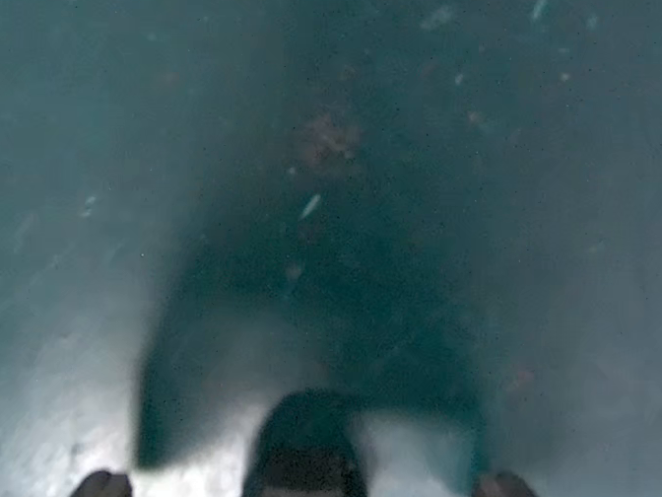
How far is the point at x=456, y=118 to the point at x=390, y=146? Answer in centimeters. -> 1.0 centimeters
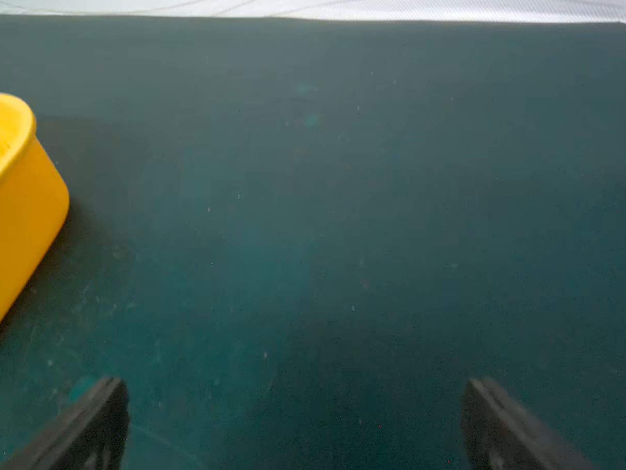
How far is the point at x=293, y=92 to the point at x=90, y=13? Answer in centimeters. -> 35.5 centimeters
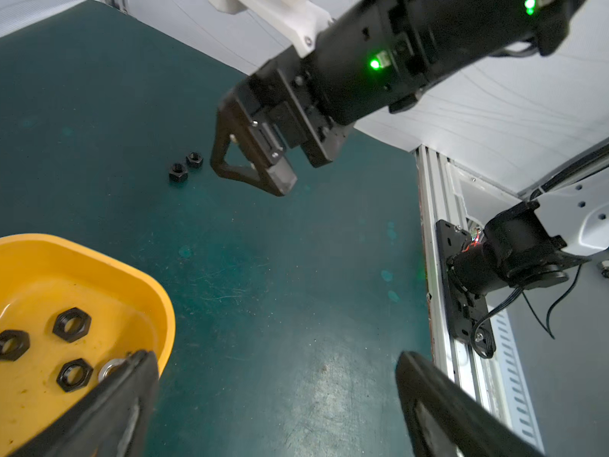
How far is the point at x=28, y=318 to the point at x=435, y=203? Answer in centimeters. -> 59.5 centimeters
